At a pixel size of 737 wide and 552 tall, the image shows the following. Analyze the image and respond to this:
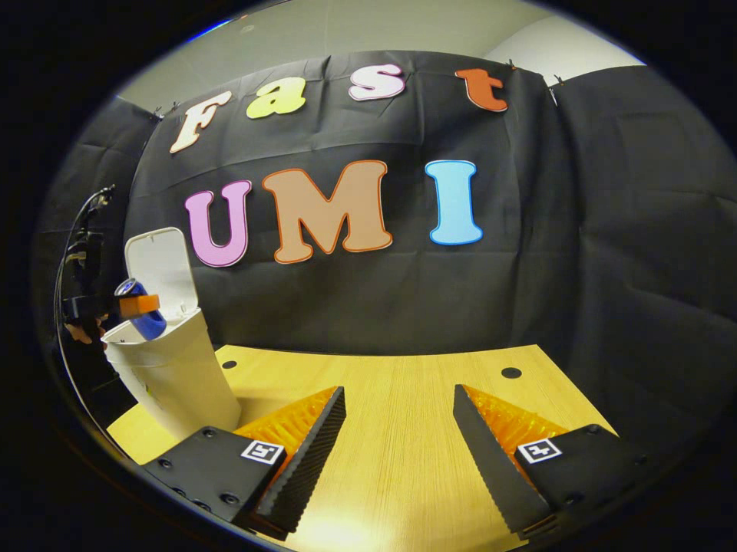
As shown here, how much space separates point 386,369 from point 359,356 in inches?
5.64

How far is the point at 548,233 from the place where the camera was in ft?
2.096

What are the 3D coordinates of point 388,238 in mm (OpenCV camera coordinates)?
(57, -121, 707)

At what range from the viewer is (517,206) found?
2.110 feet

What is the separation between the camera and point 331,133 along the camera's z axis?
0.678m

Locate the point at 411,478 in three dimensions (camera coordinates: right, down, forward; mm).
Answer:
(59, 364, 273)

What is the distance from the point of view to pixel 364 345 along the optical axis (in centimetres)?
76.6

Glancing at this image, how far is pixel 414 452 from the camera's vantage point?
13.18 inches

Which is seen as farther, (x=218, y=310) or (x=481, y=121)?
(x=218, y=310)

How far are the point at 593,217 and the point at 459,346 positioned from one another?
682 mm

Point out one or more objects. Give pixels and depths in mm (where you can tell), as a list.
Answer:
- blue-sided can (141, 319)
- worktop (401, 382): 576 mm
- bin (176, 376)

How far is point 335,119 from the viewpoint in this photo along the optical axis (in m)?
0.672

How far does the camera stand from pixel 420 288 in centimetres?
71.8

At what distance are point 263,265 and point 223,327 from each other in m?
0.334

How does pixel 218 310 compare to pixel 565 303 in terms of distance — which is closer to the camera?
pixel 565 303

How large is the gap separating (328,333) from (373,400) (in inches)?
12.40

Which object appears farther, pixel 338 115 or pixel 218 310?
pixel 218 310

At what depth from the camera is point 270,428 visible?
8.8 centimetres
